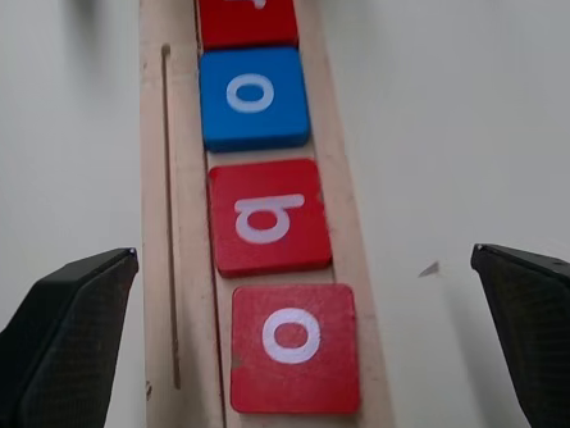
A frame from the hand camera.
Query: Depth of the wooden tray at (173, 292) from the viewer (inches)?
Result: 5.0
Query: What is the distance between the camera and the spot at pixel (96, 273) (inches)?
Result: 3.3
Query: Let me know the depth of the spot at pixel (396, 260). [inches]
Result: 5.4
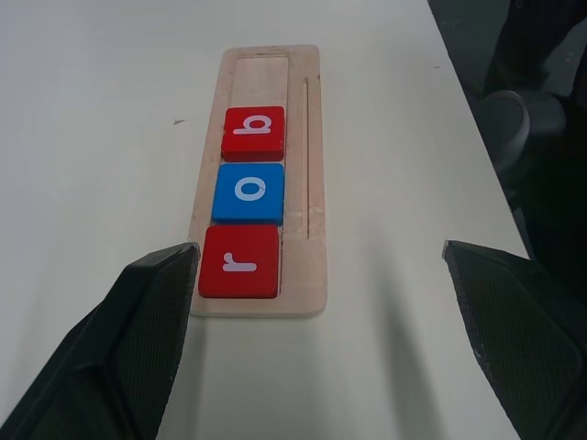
Query: Depth of the lettered tiles at (248, 188) from the viewer (inches)?
Result: 6.0
Query: What is the distance between the camera and the spot at pixel (466, 194) (inches)?
Result: 6.3
Query: Let me know the depth of the spot at pixel (248, 307). [inches]
Result: 5.1
